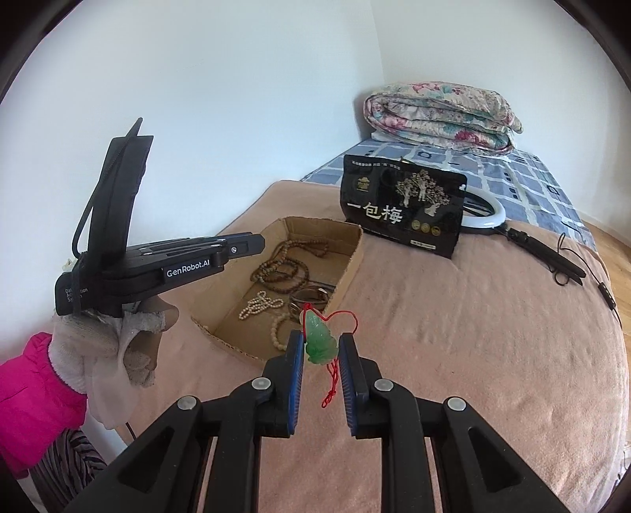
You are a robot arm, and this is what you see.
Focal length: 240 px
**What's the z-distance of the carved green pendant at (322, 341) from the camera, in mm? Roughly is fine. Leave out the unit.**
119

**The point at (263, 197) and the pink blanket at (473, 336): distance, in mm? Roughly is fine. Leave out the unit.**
605

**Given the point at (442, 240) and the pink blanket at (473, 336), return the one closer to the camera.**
pink blanket at (473, 336)

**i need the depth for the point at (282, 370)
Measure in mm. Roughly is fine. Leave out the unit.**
85

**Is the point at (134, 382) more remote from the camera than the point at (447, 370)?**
No.

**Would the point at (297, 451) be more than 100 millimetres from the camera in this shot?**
Yes.

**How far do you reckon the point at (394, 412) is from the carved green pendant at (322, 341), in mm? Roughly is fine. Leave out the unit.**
62

